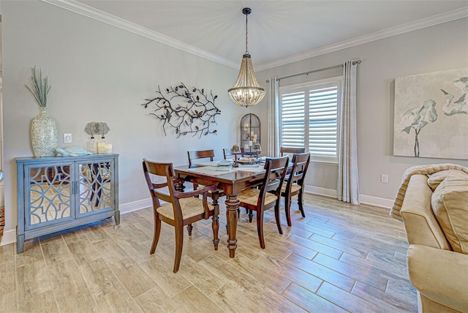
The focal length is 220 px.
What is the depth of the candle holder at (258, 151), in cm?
288.5
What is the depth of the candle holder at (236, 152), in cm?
266.2
